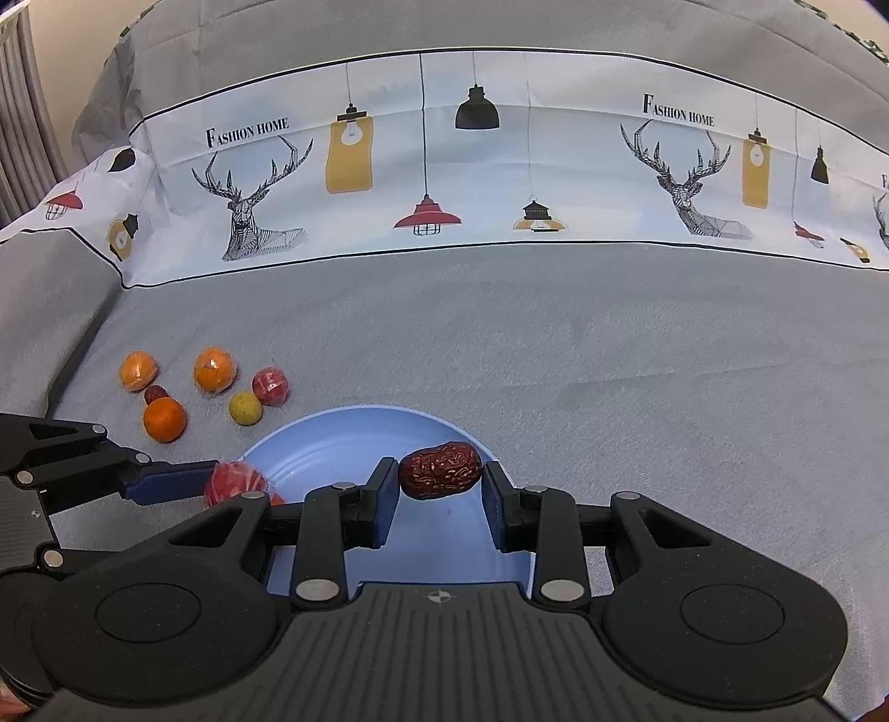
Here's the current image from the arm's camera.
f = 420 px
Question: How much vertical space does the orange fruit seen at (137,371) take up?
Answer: About 1.2 inches

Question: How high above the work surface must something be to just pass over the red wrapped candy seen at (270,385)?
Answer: About 0.8 inches

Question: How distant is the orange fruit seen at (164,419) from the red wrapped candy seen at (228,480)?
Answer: About 6.5 inches

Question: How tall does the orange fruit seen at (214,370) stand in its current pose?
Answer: About 1.2 inches

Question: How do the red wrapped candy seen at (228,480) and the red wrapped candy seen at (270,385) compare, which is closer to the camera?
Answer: The red wrapped candy seen at (228,480)

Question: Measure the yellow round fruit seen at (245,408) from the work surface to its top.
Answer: About 0.7 inches

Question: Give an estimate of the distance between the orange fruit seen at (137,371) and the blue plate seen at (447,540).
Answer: About 12.7 inches

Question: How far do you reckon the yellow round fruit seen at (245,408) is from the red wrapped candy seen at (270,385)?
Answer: About 1.1 inches

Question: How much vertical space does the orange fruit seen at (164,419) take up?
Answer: About 1.1 inches

